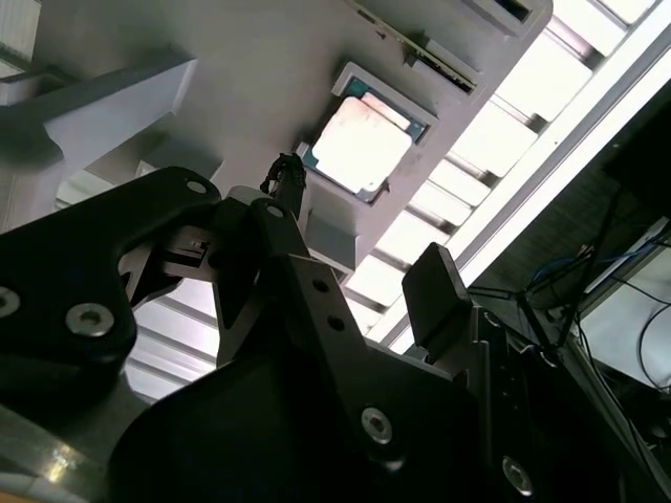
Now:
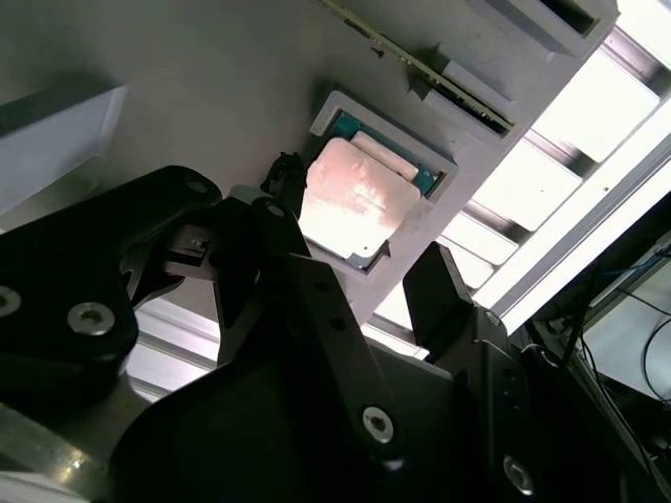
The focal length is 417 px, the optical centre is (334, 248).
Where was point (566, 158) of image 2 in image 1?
[526, 120]
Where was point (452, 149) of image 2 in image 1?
[436, 108]
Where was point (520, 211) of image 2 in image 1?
[491, 159]
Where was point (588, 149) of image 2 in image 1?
[540, 111]
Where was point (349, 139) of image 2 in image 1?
[360, 98]
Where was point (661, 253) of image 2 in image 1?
[652, 240]
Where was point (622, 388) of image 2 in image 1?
[619, 375]
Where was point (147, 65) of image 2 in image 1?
[213, 43]
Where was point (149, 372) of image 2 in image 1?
[193, 298]
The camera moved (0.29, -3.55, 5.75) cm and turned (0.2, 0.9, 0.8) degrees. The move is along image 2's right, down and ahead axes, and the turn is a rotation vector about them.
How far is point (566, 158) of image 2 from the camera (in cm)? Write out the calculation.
In image 1: (526, 120)
Lens distortion: small
Without the rotation = (526, 120) rotated by (-0.2, -0.9, -0.8) degrees = (516, 120)
Shift in x = 516 - 566 = -50 px
Pixels from centre = 516 - 334 = 182 px
Depth = (focal length × move right - pixels from centre × move ahead) / shift = (417 × 0.29 - 182 × 5.75) / (-50) = (120.93 - 1046.5) / (-50) = -925.57 / (-50) = 18.5 cm
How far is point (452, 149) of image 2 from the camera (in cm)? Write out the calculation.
In image 1: (436, 108)
Lens distortion: small
Without the rotation = (436, 108) rotated by (-0.2, -0.9, -0.8) degrees = (427, 109)
Shift in y = 109 - 149 = -40 px
Pixels from centre = 109 - 248 = -139 px
Depth = (focal length × move down - pixels from centre × move ahead) / shift = (417 × (-3.55) - (-139) × 5.75) / (-40) = (-1480.35 - (-799.25)) / (-40) = -681.1 / (-40) = 17.0 cm
